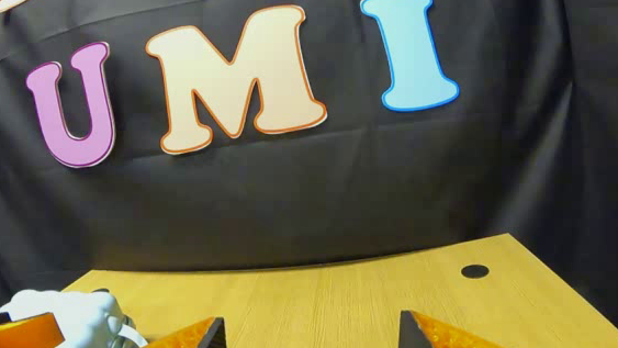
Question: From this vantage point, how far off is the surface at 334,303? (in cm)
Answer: 62.5 centimeters

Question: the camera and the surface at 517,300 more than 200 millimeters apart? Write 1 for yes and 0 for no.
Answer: 1

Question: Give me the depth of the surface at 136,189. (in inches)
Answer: 30.0 inches

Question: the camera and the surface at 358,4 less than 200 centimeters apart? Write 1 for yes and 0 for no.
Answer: 1

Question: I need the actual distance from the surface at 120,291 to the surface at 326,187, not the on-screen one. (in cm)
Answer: 59.5 centimeters

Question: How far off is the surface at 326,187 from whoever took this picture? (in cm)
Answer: 75.5 centimeters

